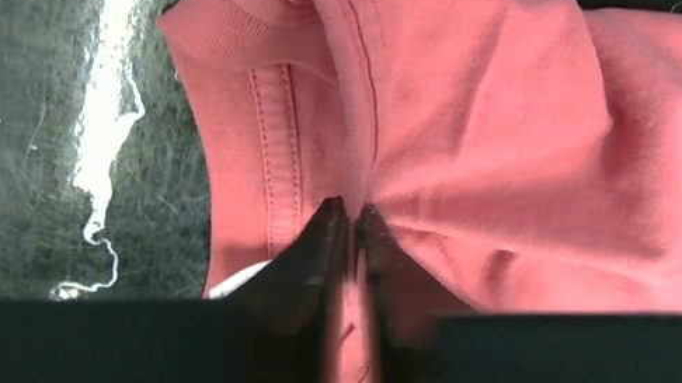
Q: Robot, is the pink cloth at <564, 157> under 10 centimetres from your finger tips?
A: Yep.
